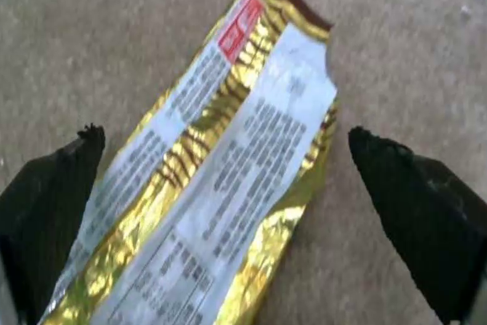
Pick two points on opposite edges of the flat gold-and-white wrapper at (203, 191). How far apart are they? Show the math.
Actual size ≈ 7.9 cm
Opposite edges: (119, 150), (291, 235)
Size in the image = √((291 - 119)² + (235 - 150)²) = 192 px
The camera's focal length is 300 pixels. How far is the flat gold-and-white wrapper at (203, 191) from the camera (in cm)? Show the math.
Distance from the camera = focal length · actual size / size in the image = 300 · 7.9 / 192 = 12.3 cm
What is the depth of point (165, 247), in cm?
11.8
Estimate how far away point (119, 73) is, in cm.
15.3
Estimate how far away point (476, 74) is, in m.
0.181
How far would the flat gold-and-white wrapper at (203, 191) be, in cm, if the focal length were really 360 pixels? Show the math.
Distance from the camera = focal length · actual size / size in the image = 360 · 7.9 / 192 = 14.8 cm
